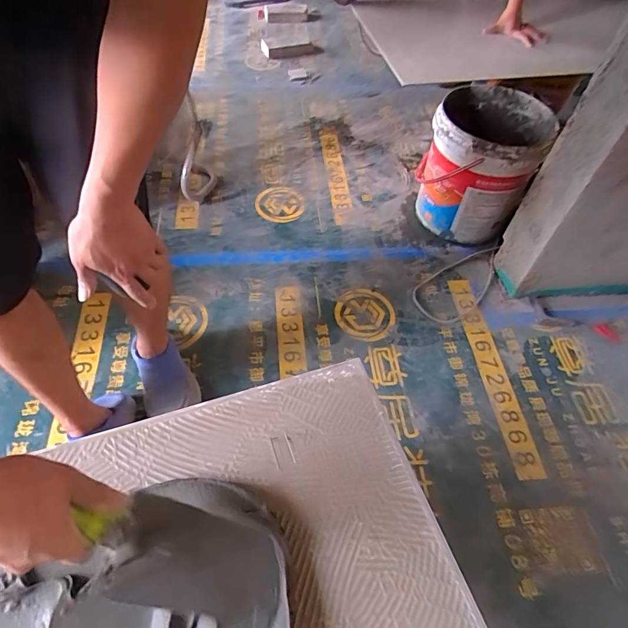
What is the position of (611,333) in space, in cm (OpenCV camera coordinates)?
(78.5, 5.0, 113.3)

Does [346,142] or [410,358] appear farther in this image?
[346,142]

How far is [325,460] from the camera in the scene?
0.561 meters

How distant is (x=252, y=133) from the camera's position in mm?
1621

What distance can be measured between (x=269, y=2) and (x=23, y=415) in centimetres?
218.1

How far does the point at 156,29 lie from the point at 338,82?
1569 millimetres

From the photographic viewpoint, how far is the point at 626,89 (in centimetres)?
73.5

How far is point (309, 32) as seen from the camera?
2.015 m

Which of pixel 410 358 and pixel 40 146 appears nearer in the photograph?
pixel 40 146

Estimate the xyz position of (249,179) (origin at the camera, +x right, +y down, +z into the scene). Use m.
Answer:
(-0.218, -0.453, 1.442)

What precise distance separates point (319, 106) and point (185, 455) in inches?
63.04

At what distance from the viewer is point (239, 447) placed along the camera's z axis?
22.24 inches

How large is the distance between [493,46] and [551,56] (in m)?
0.181

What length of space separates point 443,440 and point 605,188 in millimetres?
678

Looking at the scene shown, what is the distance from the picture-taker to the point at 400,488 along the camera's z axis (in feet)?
1.788

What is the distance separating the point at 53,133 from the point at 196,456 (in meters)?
0.427

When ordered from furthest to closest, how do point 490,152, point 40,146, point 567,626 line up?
point 490,152
point 567,626
point 40,146

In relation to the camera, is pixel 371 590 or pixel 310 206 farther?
pixel 310 206

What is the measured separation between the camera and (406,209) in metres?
1.416

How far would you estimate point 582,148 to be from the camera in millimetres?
871

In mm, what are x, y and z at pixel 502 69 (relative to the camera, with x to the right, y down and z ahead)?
(556, -721, 1269)

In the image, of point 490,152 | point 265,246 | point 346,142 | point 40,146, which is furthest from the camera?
point 346,142

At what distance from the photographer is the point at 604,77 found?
2.579 ft
